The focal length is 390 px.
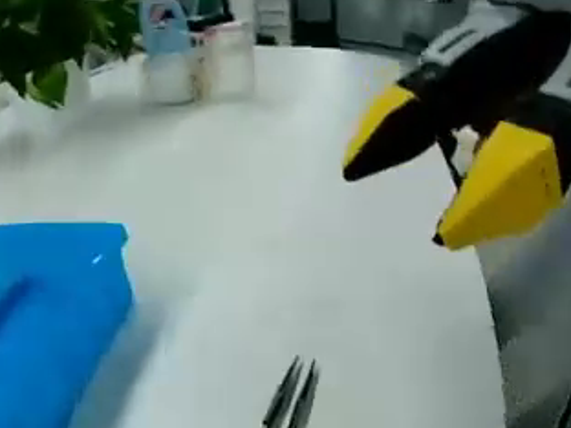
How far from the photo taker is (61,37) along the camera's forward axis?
460mm

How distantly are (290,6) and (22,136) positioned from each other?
5.43 m

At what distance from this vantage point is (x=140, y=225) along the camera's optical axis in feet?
1.01

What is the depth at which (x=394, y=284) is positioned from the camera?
0.847 feet

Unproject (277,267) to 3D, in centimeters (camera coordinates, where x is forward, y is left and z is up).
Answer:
(26.5, 0.6, -3.7)

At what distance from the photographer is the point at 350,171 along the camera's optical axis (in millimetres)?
162

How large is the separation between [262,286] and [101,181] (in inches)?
9.57

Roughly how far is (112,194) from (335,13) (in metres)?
5.85

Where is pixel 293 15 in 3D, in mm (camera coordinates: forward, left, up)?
(5236, -252, 3004)

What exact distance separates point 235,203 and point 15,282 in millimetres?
193

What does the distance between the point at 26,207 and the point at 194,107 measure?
13.45 inches

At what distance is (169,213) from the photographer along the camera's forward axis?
12.81 inches

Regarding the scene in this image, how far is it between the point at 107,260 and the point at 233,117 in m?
0.41

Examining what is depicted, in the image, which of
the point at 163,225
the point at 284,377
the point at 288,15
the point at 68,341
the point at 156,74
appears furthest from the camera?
the point at 288,15

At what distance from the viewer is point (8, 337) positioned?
0.631ft

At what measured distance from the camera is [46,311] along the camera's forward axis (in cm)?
21.4

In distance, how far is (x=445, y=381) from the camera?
0.19 m

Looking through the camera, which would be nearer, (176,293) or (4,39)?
(176,293)

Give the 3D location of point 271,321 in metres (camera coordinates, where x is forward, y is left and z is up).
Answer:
(0.222, 0.008, -0.063)

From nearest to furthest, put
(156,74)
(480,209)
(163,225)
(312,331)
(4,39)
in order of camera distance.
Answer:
(480,209) → (312,331) → (163,225) → (4,39) → (156,74)

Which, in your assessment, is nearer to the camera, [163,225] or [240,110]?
[163,225]

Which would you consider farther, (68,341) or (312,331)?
(312,331)

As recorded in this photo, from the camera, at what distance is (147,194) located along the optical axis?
355 mm
